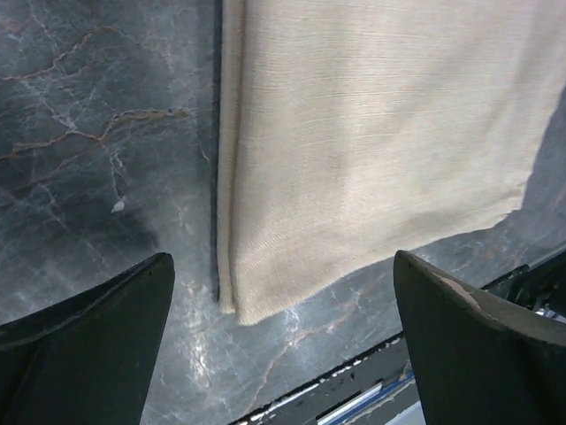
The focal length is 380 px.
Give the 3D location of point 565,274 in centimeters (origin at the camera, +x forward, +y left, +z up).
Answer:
(43.5, -32.7, -7.2)

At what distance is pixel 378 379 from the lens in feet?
1.053

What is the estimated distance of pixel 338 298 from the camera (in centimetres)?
23.8

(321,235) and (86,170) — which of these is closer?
(86,170)

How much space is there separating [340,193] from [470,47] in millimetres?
106

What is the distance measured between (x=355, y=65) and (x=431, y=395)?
0.130 metres

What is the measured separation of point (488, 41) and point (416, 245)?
0.126 meters

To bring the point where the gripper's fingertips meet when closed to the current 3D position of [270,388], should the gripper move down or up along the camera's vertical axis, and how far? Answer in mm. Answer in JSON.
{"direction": "down", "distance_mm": 92}

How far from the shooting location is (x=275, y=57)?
14.1 cm

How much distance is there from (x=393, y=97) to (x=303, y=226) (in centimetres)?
7.6

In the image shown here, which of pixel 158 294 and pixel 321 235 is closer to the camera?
pixel 158 294

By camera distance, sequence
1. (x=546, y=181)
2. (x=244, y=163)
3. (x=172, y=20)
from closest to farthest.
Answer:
(x=172, y=20)
(x=244, y=163)
(x=546, y=181)

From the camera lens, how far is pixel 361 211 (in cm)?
20.8

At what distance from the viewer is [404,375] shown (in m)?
0.343

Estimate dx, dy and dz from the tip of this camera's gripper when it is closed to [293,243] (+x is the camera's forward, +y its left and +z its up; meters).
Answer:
(0.041, -0.006, 0.004)

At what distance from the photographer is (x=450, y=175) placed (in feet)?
0.789

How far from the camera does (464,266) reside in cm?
31.8

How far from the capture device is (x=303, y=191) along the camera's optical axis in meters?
0.181

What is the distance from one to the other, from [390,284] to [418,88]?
5.28 inches

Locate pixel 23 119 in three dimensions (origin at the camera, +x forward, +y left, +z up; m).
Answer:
(0.112, 0.076, 0.027)

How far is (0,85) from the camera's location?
0.106 m

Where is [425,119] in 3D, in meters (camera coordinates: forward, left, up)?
(0.204, -0.077, 0.050)

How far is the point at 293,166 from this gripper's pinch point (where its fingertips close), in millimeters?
45

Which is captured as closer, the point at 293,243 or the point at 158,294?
the point at 158,294

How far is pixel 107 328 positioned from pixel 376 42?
151 millimetres

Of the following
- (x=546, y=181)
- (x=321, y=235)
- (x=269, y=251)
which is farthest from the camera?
(x=546, y=181)

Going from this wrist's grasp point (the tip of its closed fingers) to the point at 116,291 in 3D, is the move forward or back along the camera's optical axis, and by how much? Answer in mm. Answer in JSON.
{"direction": "back", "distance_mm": 46}
